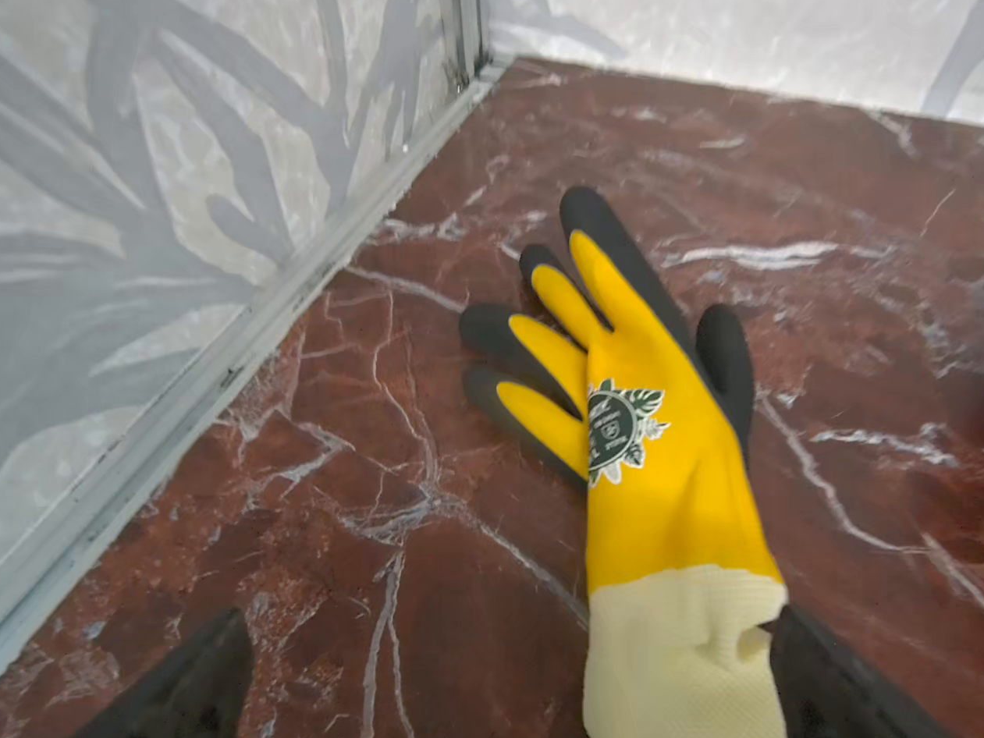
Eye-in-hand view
**Question:** Should the TCP slide left or right to align with the yellow-and-black glove @ column 648, row 399?
**Answer:** Right

**Question:** Moving forward 60 mm along where it's aimed, does the hand stay short of the yellow-and-black glove @ column 648, row 399? Reply YES or NO.
**Answer:** YES

